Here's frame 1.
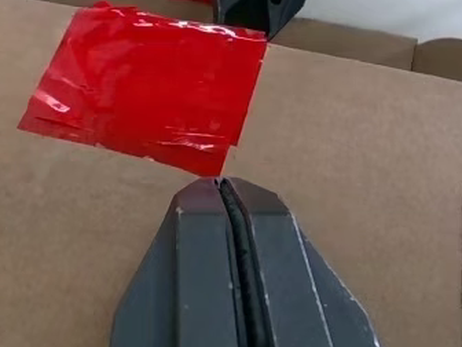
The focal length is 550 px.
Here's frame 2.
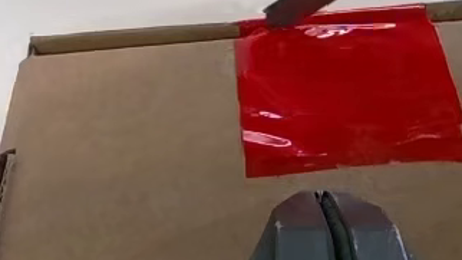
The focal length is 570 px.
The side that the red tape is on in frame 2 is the right.
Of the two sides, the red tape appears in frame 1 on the left.
